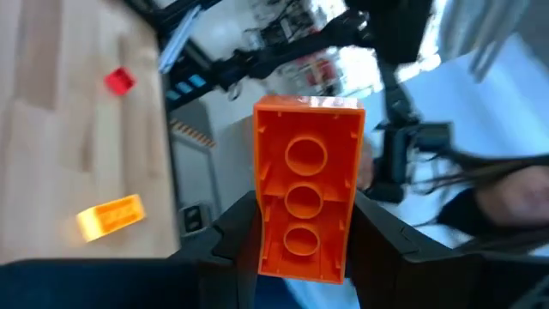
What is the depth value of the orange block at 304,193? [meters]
about 0.093 meters

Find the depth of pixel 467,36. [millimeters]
about 2931 millimeters

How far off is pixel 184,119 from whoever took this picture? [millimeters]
about 2234 millimeters

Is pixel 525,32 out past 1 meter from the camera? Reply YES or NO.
YES

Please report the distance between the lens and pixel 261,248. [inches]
about 3.8 inches

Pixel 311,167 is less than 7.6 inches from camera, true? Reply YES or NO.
YES

